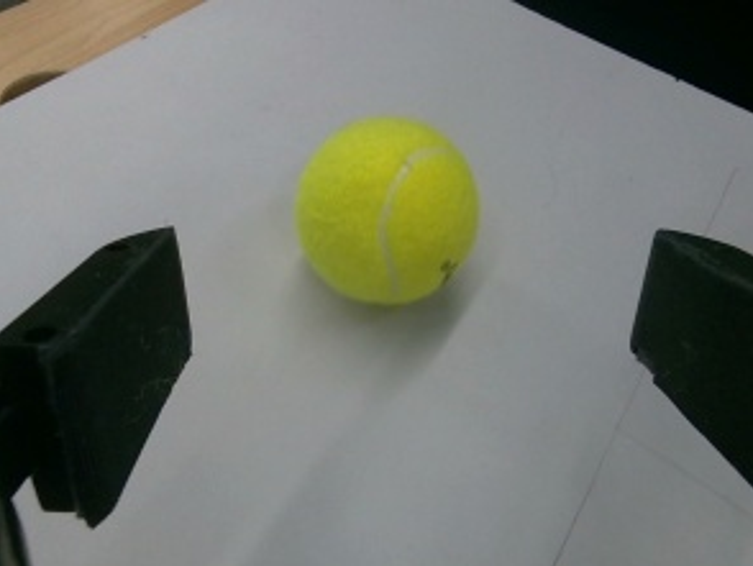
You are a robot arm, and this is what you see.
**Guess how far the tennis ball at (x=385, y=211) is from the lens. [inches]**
6.9

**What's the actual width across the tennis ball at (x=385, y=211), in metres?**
0.062

